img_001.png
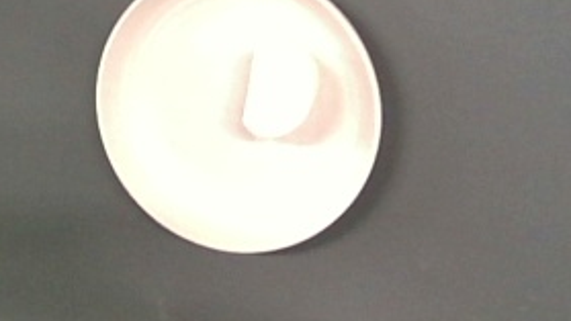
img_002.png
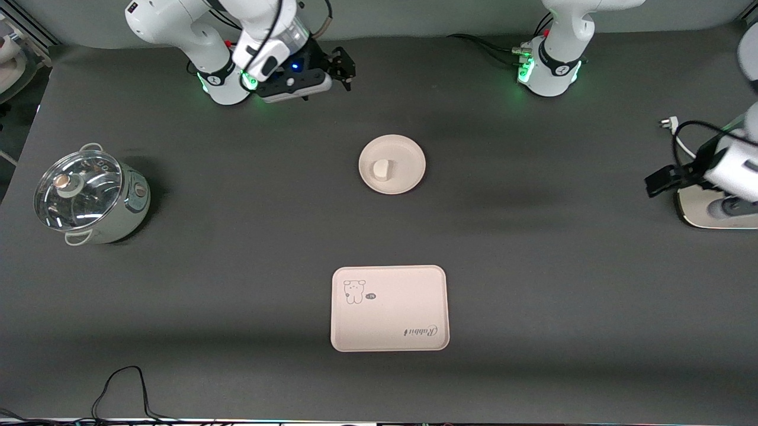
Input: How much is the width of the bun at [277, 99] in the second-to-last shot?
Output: My estimate is 1.8 inches.
